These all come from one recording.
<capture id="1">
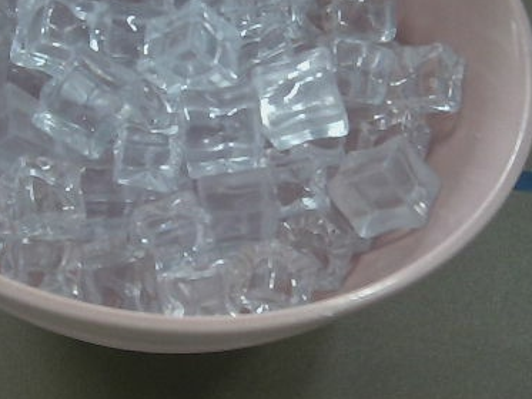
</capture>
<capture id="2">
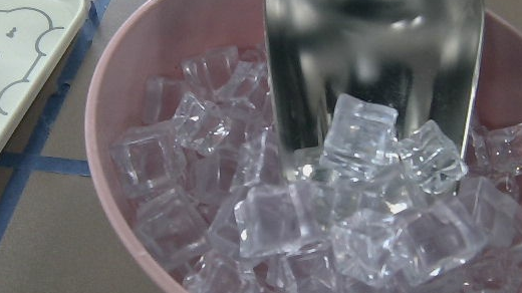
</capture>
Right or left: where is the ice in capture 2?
left
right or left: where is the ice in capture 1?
right
